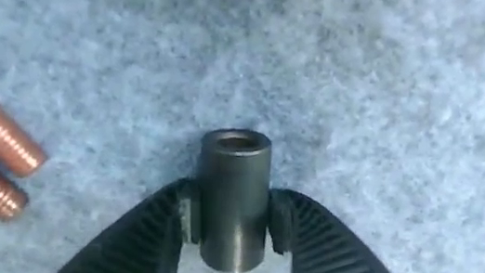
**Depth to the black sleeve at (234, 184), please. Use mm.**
Looks like 103 millimetres.

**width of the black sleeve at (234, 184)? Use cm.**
Something like 1.8 centimetres.

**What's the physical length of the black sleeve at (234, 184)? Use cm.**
It comes to about 3.8 centimetres.

